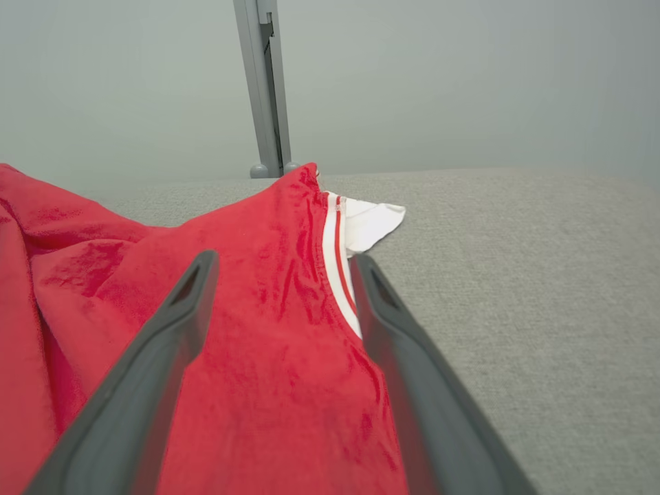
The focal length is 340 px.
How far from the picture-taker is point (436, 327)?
215 millimetres

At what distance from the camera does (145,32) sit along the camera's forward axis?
1.715 ft

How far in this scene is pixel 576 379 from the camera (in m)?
0.19

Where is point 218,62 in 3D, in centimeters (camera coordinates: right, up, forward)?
(-19.0, 32.1, 55.6)

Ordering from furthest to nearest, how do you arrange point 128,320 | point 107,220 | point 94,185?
point 94,185
point 107,220
point 128,320

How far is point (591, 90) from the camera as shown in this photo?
58.2 cm

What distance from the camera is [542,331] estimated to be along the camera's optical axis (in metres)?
0.21

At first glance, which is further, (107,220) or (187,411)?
(107,220)

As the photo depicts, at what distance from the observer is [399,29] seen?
531 millimetres

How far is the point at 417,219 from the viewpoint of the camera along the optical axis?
0.31m

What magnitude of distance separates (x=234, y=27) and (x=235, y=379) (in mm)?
561

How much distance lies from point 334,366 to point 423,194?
216mm

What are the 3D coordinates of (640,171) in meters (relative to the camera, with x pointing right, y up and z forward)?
(0.575, 0.141, 0.668)

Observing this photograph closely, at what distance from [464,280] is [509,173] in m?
0.20

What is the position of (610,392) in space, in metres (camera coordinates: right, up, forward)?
(0.145, -0.075, 0.186)

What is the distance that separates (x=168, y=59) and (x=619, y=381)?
0.69 m

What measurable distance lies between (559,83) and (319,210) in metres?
0.54

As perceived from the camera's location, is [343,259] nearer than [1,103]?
Yes

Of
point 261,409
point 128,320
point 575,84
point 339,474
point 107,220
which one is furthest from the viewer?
point 575,84

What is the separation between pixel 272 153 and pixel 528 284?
53.8 centimetres

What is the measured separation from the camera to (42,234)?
247 mm

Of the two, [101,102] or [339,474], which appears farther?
[101,102]

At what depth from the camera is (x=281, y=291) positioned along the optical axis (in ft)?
0.73
